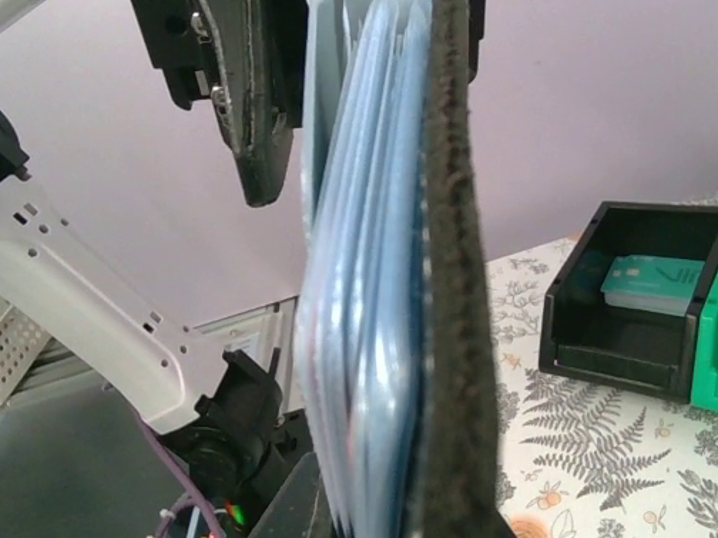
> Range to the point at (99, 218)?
730 mm
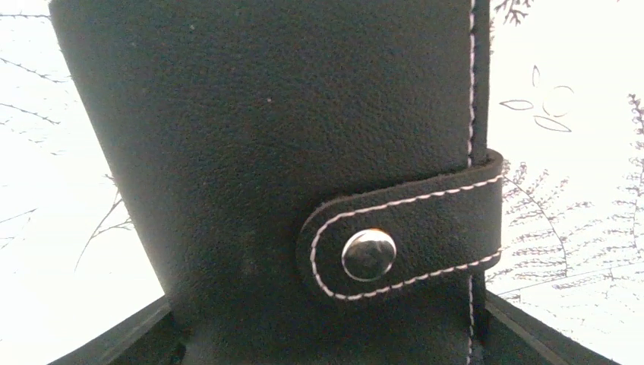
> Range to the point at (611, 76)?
71 mm
